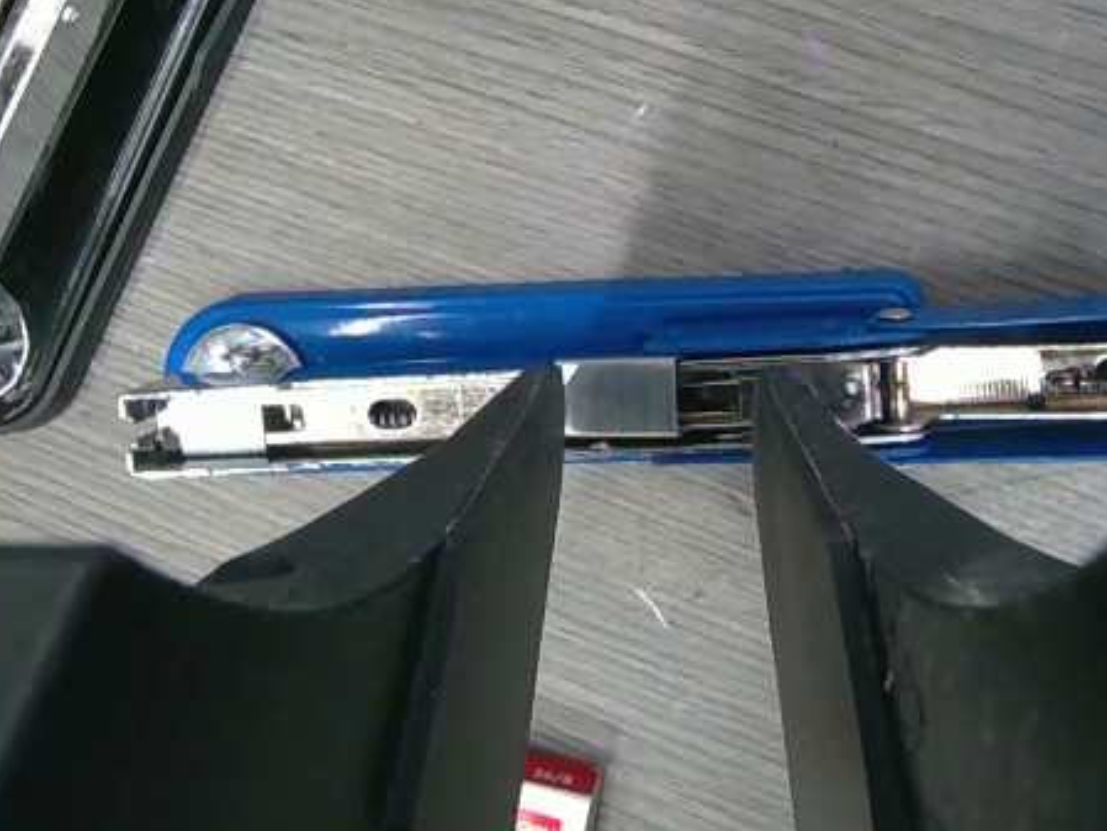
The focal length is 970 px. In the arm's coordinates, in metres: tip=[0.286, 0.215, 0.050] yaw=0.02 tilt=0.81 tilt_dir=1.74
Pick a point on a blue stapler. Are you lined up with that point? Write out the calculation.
Blue stapler: pixel (341, 378)
Where the gripper would land if it went straight down: (668, 378)
Error right in the image ≈ -0.062 m
Error up in the image ≈ -0.003 m
Image right, in the arm's axes = (cos(yaw), sin(yaw)) = (cos(0.02), sin(0.02)) = (1.000, 0.020)
Image up, in the arm's axes = (-sin(yaw), cos(yaw)) = (-0.020, 1.000)
Move = error right * image right + error up * image up = -0.062 * (1.000, 0.020) + (-0.003) * (-0.020, 1.000) = (-0.062, -0.004) m
Target = tip + move = (0.286, 0.215) + (-0.062, -0.004) = (0.224, 0.211) m
Distance to move = sqrt((-0.062)^2 + (-0.004)^2) = 0.062 m
Lined up (within 0.02 m)? 0.062 >= 0.02, so no
